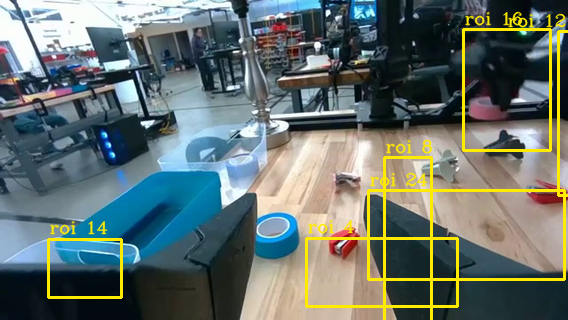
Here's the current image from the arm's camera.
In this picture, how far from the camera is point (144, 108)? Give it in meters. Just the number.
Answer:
4.46
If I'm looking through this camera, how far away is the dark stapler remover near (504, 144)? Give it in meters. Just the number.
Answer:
0.50
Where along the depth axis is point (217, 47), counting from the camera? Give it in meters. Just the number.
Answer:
5.19
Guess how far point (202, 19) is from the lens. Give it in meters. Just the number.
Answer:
5.04
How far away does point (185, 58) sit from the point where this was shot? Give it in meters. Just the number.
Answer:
5.29
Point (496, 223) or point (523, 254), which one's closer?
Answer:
point (523, 254)
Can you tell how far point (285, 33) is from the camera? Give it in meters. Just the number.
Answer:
4.30
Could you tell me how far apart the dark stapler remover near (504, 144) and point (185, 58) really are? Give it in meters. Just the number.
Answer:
5.61
